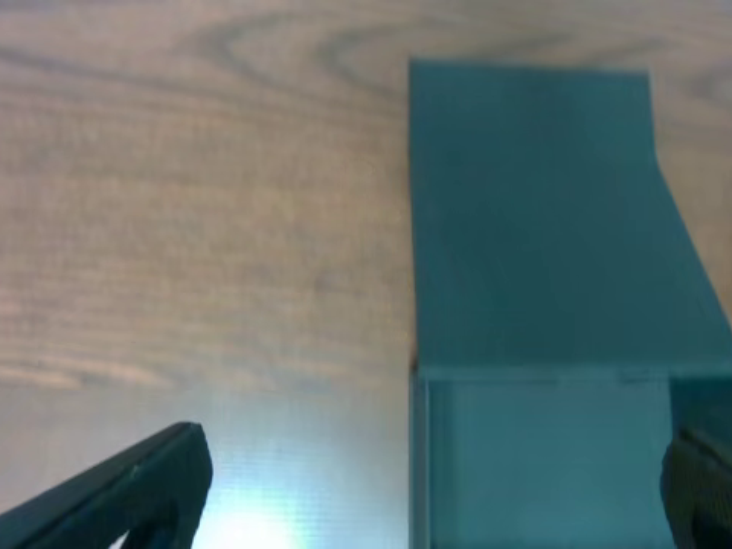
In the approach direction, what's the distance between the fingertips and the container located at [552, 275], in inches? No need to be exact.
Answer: About 9 in.
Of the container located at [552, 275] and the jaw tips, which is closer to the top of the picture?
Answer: The container located at [552, 275].
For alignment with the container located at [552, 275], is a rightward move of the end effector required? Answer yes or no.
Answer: Yes.
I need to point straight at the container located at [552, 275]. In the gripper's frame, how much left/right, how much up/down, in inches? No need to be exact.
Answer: Right: 3 in; down: 3 in.
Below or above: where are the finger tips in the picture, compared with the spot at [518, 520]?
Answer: Above.
